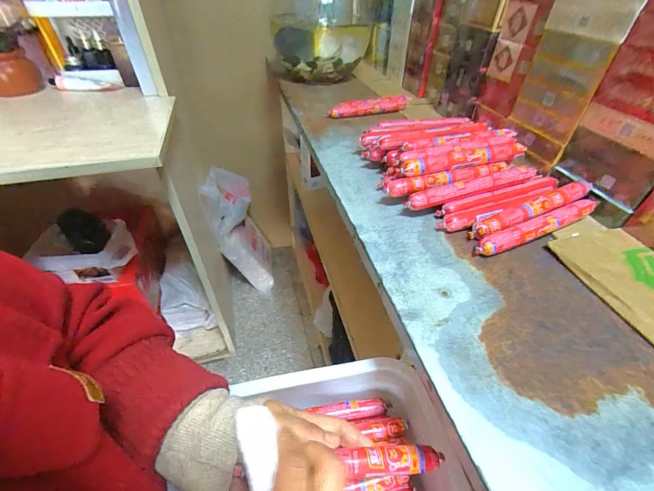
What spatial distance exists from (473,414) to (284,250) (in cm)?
134.5

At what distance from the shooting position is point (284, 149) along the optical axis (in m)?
1.107

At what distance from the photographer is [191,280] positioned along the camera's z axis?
1.035 metres

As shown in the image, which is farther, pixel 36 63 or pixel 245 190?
pixel 245 190

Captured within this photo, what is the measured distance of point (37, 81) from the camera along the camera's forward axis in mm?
707

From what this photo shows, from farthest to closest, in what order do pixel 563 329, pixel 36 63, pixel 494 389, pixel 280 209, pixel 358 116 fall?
pixel 280 209
pixel 36 63
pixel 358 116
pixel 563 329
pixel 494 389

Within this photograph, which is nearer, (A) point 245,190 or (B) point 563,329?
(B) point 563,329

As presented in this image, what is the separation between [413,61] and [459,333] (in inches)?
28.41

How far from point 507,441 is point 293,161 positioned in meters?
1.033

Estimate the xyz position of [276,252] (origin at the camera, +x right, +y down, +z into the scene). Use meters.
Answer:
(-0.243, 0.032, 1.500)

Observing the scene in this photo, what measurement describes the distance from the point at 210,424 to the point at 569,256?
360 mm

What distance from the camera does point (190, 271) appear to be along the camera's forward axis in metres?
1.039

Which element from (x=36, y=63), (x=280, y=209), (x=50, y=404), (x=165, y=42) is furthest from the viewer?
(x=280, y=209)

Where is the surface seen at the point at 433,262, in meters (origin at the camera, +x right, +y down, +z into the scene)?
(0.105, 0.017, 0.305)

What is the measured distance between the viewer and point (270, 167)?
1.205 metres

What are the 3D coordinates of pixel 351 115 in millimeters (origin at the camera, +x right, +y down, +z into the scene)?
(48, -253, 603)

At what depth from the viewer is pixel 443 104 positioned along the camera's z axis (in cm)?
61.7

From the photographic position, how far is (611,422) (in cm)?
19.7

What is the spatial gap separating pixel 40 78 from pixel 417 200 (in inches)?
35.46

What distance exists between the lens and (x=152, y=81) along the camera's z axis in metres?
0.657

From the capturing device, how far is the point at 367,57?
3.036ft

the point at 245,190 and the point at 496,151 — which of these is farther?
the point at 245,190

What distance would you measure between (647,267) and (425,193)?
0.704 ft
